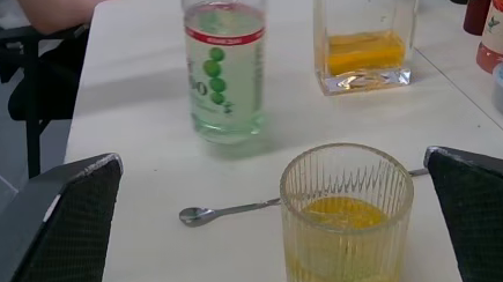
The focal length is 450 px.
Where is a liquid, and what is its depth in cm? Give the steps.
Position in the image: (372, 50)
Endpoints: (328, 56), (405, 49)
Apparent size = sqrt((405 - 328)^2 + (56 - 49)^2) = 77 px
Real size ≈ 7.4 cm
Distance from the camera = focal length * real size / apparent size = 450 * 7.4 / 77 = 43.2 cm
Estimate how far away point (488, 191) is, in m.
0.079
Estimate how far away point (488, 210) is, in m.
0.079
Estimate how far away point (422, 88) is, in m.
0.455
